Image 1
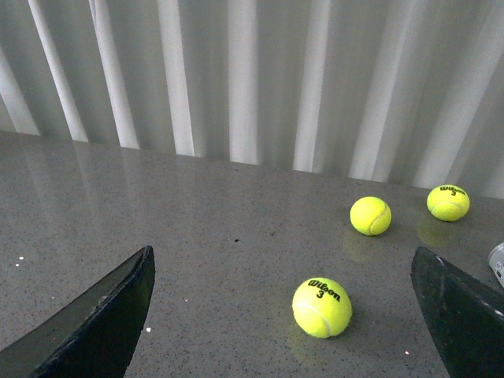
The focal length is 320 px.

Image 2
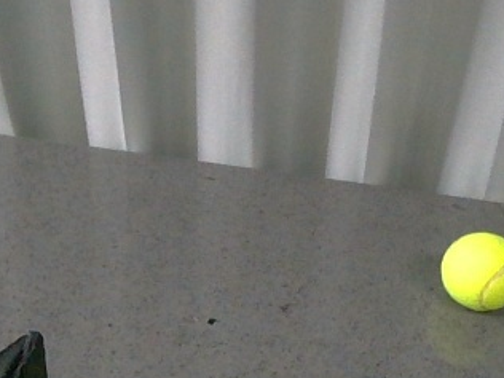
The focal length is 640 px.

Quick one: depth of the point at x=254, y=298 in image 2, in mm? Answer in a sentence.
The camera is 548 millimetres from the point at x=254, y=298 in image 2.
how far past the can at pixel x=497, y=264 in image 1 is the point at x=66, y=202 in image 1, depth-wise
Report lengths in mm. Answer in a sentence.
The point at x=66, y=202 in image 1 sits 153 millimetres further back.
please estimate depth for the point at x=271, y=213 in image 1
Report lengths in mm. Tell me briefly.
About 594 millimetres.
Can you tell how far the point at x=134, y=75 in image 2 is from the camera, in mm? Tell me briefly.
Around 749 millimetres.
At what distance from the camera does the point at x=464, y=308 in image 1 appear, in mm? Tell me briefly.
78 millimetres.
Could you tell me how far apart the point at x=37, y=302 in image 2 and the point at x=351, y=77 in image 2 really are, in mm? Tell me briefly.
Roughly 395 millimetres in a straight line.
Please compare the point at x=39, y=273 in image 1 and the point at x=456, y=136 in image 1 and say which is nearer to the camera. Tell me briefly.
Looks like the point at x=39, y=273 in image 1.
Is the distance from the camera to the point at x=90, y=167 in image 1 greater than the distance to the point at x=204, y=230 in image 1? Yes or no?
Yes.
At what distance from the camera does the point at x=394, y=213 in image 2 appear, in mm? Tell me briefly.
693 millimetres from the camera.
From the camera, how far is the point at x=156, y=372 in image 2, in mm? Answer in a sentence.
Its depth is about 466 millimetres.
